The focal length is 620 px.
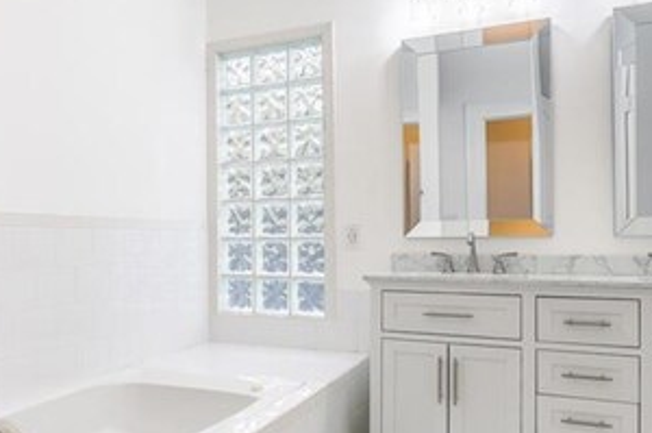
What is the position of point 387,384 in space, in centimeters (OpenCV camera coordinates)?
(23, 67, 249)

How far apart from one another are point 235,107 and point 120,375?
1559mm

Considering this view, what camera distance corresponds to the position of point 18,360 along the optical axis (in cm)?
204

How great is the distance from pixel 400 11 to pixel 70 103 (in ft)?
5.28

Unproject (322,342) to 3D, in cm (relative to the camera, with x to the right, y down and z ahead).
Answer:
(-3, 63, 309)

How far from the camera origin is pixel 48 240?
220cm

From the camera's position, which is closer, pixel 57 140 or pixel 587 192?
pixel 57 140

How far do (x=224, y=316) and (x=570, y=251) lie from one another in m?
1.68

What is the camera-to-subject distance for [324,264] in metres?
3.13

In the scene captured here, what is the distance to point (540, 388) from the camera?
7.58 ft

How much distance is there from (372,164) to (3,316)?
1.80 m

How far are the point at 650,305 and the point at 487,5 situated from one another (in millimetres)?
1478

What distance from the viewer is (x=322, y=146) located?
3159mm

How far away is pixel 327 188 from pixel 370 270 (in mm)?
462

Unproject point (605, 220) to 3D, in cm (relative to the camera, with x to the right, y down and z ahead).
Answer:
(112, 2, 272)

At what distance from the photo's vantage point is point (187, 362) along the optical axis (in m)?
2.77

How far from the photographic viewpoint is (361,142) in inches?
122

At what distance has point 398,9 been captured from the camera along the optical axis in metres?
3.06

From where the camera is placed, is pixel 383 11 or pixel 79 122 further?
pixel 383 11

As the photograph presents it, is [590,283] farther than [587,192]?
No

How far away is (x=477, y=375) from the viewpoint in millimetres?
2381
